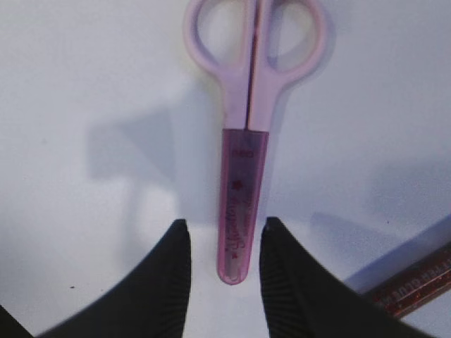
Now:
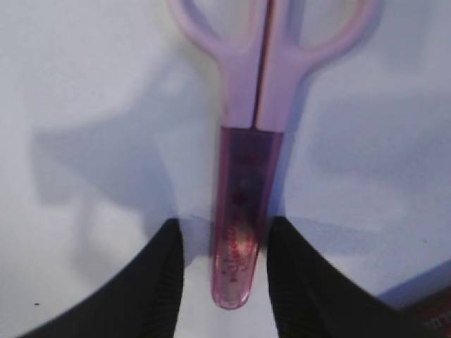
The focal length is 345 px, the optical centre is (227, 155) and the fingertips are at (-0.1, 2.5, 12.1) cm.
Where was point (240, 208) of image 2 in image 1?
[238, 193]
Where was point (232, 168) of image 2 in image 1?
[232, 160]
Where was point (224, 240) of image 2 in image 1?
[226, 220]
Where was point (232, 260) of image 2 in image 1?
[233, 239]
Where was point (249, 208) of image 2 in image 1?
[245, 192]
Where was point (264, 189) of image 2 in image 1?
[256, 178]
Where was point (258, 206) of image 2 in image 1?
[252, 191]
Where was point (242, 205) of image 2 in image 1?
[239, 190]
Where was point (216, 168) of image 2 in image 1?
[219, 163]
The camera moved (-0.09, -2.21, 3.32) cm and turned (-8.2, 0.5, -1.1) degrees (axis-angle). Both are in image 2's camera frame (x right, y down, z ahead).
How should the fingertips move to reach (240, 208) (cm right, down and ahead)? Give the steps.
In image 1: (238, 193)
Lens distortion: small
Without the rotation = (238, 193) rotated by (8.2, -0.5, 1.1) degrees = (235, 144)
Disparity in y = 144 - 208 = -64 px
Pixels from centre = 144 - 155 = -11 px
Depth = (focal length * move down - pixels from centre * move ahead) / disparity = (345 * (-2.21) - (-11) * 3.32) / (-64) = (-762.45 - (-36.52)) / (-64) = -725.93 / (-64) = 11.3 cm
Right of the camera = (x - centre x) * depth / focal length = (240 - 227) * 11.3 / 345 = 0.4 cm
Down from the camera = (y - centre y) * depth / focal length = (208 - 155) * 11.3 / 345 = 1.7 cm
From the fingertips = (right, down, depth) - fingertips = (0.4, 1.7, 11.3) - (-0.1, 2.5, 12.1) = (0.5, -0.8, -0.8) cm
Between the fingers? maybe
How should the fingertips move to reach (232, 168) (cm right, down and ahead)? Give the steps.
In image 1: (232, 160)
Lens distortion: small
Without the rotation = (232, 160) rotated by (8.2, -0.5, 1.1) degrees = (229, 110)
Disparity in y = 110 - 168 = -58 px
Pixels from centre = 110 - 155 = -45 px
Depth = (focal length * move down - pixels from centre * move ahead) / disparity = (345 * (-2.21) - (-45) * 3.32) / (-58) = (-762.45 - (-149.4)) / (-58) = -613.05 / (-58) = 10.6 cm
Right of the camera = (x - centre x) * depth / focal length = (232 - 227) * 10.6 / 345 = 0.2 cm
Down from the camera = (y - centre y) * depth / focal length = (168 - 155) * 10.6 / 345 = 0.4 cm
From the fingertips = (right, down, depth) - fingertips = (0.2, 0.4, 10.6) - (-0.1, 2.5, 12.1) = (0.3, -2.1, -1.5) cm
Between the fingers? no
